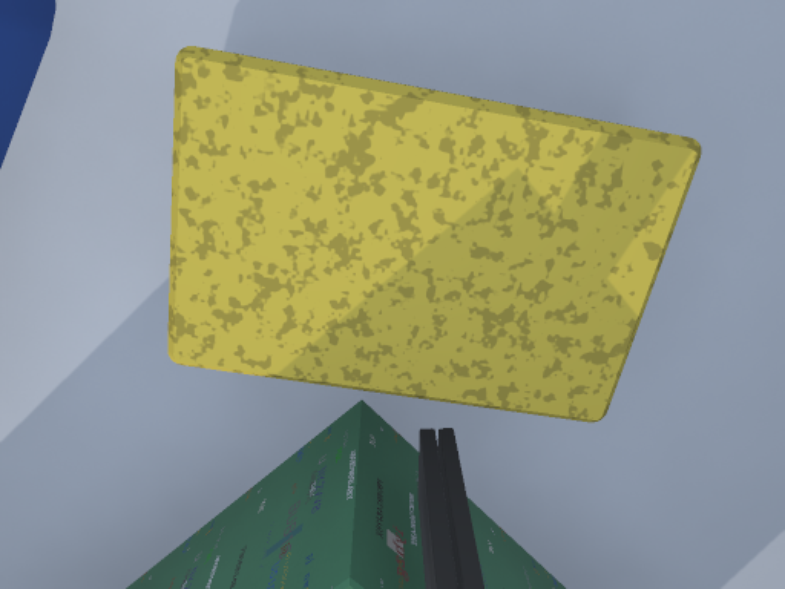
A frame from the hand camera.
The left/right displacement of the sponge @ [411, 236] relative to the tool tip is 0.7 cm to the left.
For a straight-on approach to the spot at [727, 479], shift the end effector 9.5 cm to the right and 3.0 cm down.
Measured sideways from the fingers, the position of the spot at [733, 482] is 9.8 cm to the right.
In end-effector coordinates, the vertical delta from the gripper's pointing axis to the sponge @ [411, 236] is 5.9 cm up.
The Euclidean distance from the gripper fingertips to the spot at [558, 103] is 9.2 cm.
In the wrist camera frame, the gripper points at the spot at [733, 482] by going down.
